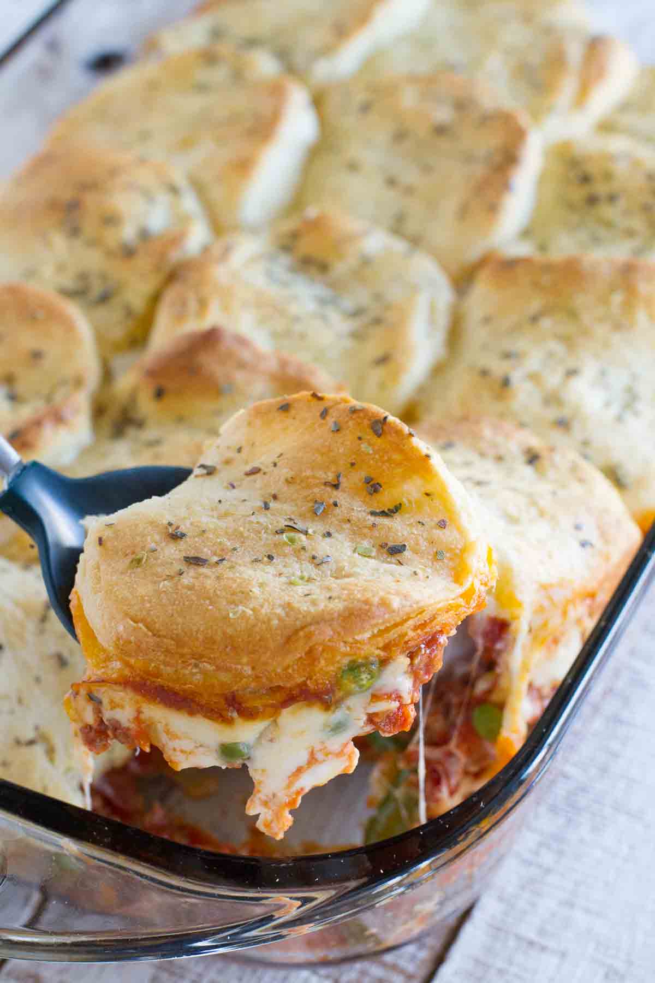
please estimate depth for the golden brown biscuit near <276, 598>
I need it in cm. 30.6 centimeters
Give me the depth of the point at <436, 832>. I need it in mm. 323 millimeters
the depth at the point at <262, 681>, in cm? 30.1 centimeters
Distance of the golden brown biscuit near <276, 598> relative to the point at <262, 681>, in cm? 1.6 centimeters
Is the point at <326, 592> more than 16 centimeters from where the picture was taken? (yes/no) Yes
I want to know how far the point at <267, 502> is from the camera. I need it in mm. 328 millimeters
